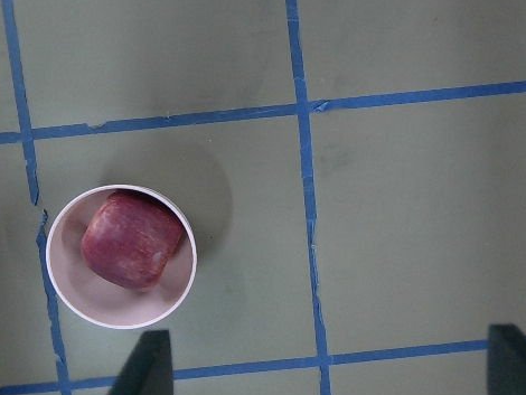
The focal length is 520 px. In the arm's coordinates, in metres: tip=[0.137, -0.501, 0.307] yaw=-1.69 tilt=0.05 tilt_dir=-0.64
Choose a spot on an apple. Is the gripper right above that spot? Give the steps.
Apple: at (132, 235)
Spot straight below the gripper: (295, 196)
Error right in the image: about -0.133 m
Error up in the image: about -0.021 m
Image right, in the arm's axes = (cos(yaw), sin(yaw)) = (cos(-1.69), sin(-1.69)) = (-0.119, -0.993)
Image up, in the arm's axes = (-sin(yaw), cos(yaw)) = (0.993, -0.119)
Move = error right * image right + error up * image up = -0.133 * (-0.119, -0.993) + (-0.021) * (0.993, -0.119) = (-0.005, 0.135) m
New position = tip + move = (0.137, -0.501) + (-0.005, 0.135) = (0.132, -0.366) m
Length of the move = sqrt((-0.005)^2 + 0.135^2) = 0.135 m
Lined up (within 0.02 m)? 0.135 >= 0.02, so no
